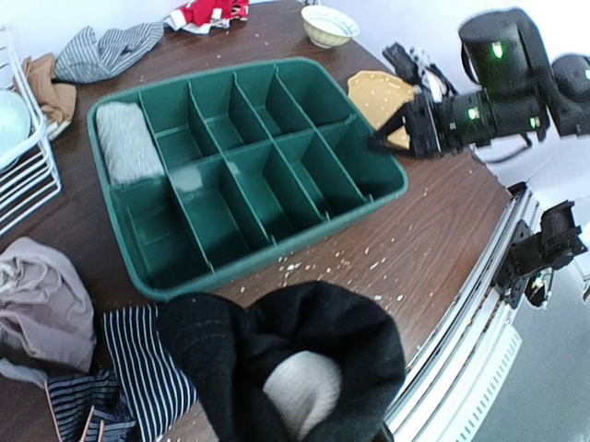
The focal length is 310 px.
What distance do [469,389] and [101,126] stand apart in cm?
54.5

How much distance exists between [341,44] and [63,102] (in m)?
0.54

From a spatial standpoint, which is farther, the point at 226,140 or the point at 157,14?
the point at 157,14

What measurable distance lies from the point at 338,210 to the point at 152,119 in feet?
0.84

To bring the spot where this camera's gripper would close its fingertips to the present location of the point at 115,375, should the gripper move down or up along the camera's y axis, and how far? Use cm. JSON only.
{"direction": "down", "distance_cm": 8.4}

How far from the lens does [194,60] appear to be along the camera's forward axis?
444 millimetres

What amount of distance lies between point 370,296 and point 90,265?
32.3 centimetres

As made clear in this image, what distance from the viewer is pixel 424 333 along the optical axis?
14.30 inches

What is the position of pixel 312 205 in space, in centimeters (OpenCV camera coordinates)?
(1.0, -2.5, 32.3)

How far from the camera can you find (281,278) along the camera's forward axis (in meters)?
0.34

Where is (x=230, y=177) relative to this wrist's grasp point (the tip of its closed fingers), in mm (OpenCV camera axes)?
(-76, -107, 219)

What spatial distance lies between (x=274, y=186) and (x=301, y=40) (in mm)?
381

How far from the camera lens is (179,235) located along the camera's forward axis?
12.51 inches

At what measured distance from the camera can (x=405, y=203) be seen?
44.1 centimetres

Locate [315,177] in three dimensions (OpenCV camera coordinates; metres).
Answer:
(0.015, -0.067, 0.389)

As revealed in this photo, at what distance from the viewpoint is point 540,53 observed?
0.18 m

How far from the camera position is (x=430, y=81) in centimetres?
29.1

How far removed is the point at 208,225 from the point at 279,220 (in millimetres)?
84

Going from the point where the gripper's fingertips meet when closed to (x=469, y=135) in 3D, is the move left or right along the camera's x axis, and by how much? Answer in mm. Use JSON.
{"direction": "right", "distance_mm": 165}

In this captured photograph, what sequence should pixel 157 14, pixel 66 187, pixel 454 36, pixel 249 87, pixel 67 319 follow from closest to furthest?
pixel 67 319 → pixel 66 187 → pixel 249 87 → pixel 157 14 → pixel 454 36

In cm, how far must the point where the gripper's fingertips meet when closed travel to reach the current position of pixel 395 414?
29.4

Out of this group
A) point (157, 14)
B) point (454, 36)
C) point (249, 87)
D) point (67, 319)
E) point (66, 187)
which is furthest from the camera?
point (454, 36)

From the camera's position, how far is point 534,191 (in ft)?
1.91

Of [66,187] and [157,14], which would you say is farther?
[157,14]

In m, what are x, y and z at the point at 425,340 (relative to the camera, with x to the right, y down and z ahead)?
(0.156, 0.141, 0.360)

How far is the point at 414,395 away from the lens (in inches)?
12.82

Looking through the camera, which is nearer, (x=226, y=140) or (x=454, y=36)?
(x=226, y=140)
